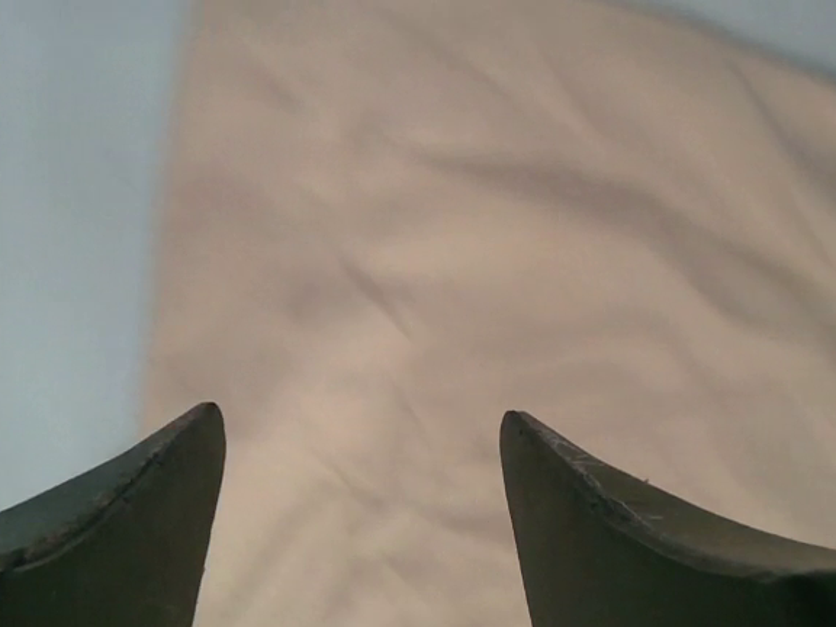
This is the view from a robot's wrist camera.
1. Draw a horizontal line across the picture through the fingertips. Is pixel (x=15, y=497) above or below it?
Below.
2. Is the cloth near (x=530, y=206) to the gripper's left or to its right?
Right.
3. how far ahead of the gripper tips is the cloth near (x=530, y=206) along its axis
Approximately 0.138 metres.
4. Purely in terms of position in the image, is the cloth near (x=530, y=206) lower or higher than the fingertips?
Higher.
